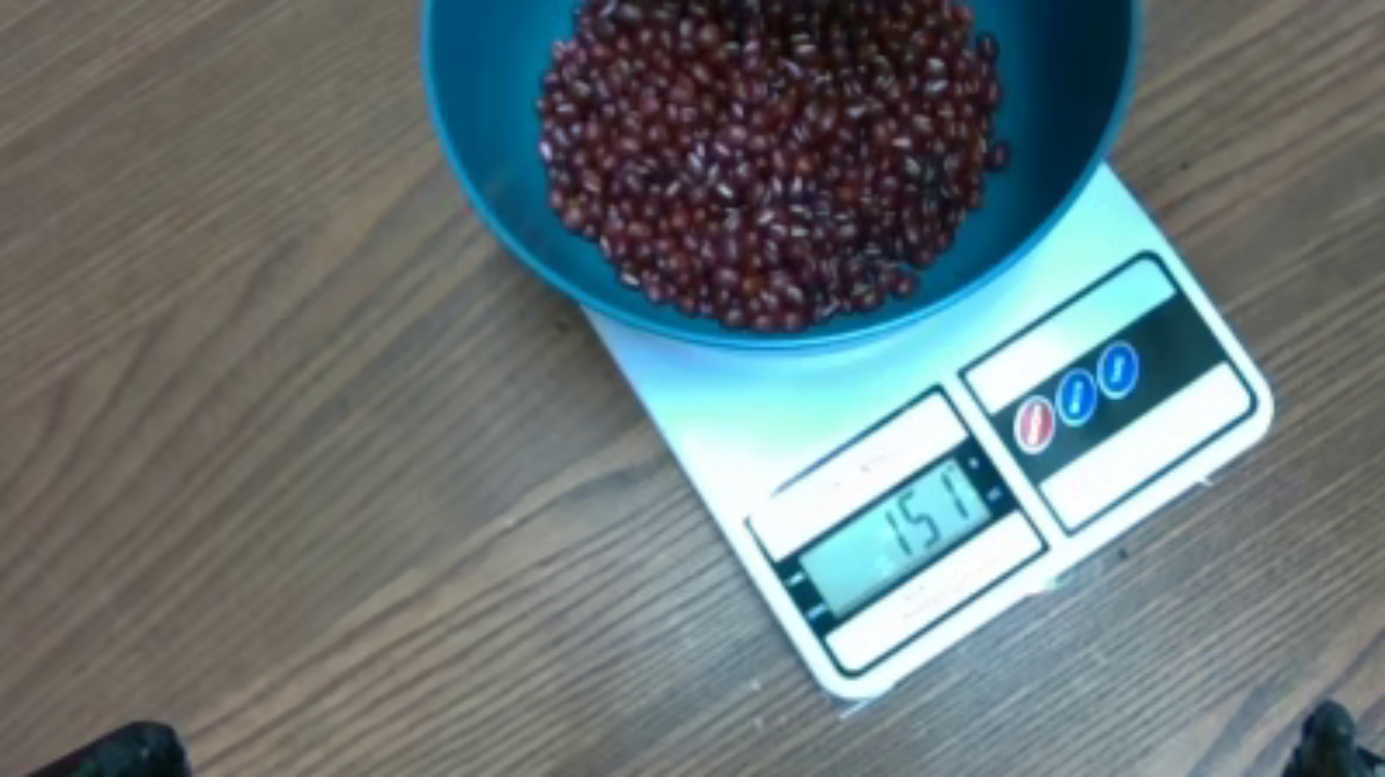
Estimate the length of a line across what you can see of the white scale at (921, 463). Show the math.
True size ~ 15.2 cm
Opposite edges: (717, 518), (1162, 235)
Size in the image = sqrt((1162 - 717)**2 + (518 - 235)**2) = 527 px
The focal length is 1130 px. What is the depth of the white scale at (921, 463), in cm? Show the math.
Distance from the camera = focal length * true size / size in the image = 1130 * 15.2 / 527 = 32.6 cm
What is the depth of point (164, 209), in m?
0.38
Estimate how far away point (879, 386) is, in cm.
32.2
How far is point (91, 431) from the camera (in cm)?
35.9
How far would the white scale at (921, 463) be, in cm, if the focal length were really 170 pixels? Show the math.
Distance from the camera = focal length * true size / size in the image = 170 * 15.2 / 527 = 4.9 cm
